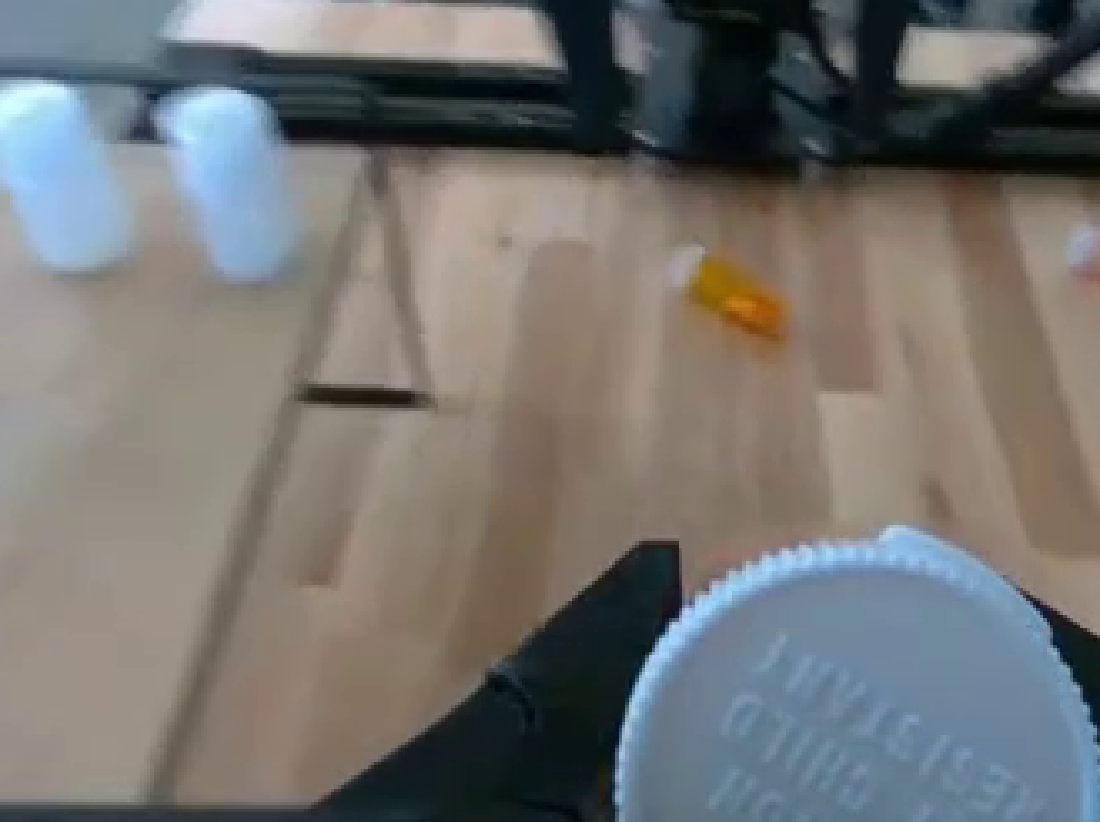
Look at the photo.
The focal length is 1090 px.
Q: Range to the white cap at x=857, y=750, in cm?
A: 6.1
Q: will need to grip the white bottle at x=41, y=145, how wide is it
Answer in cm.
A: 3.2
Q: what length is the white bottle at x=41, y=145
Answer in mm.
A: 66
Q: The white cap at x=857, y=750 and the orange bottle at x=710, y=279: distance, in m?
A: 0.547
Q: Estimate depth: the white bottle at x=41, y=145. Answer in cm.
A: 35.9
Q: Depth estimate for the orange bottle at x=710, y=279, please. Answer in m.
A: 0.600
